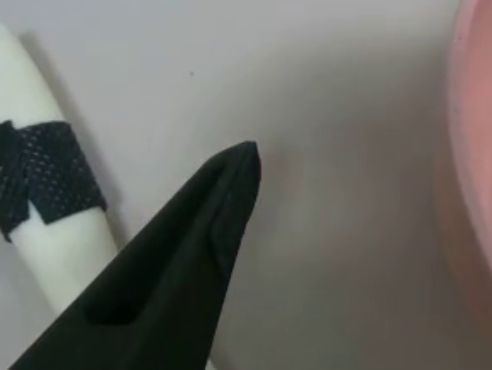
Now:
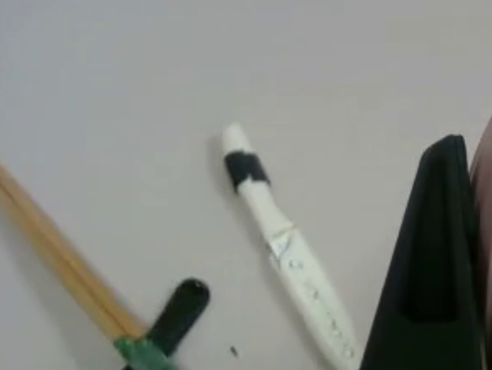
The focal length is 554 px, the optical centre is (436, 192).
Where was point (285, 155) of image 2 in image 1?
[152, 96]
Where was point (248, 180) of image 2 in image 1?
[34, 219]
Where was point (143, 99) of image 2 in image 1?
out of view
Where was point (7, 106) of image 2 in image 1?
out of view
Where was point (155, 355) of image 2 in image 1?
out of view
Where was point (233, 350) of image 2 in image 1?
out of view
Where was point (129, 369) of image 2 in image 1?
out of view
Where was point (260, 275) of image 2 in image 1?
out of view
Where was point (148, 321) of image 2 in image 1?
out of view
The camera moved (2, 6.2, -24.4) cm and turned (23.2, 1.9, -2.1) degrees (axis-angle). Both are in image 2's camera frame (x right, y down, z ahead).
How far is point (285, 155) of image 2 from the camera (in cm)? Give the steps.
In image 1: (152, 96)
Lens distortion: small
Without the rotation = (152, 96) rotated by (-23.2, -1.9, 2.1) degrees = (125, 313)
Shift in x = 125 - 285 = -160 px
Pixels from centre = 125 - 436 = -311 px
Depth = (focal length * move right - pixels from centre * move ahead) / shift = (554 * 2 - (-311) * (-24.4)) / (-160) = (1108 - 7588.4) / (-160) = -6480.4 / (-160) = 40.5 cm
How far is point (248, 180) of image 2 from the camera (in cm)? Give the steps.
In image 1: (34, 219)
Lens distortion: too large to triangulate
Depth by eye: about 36.0 cm
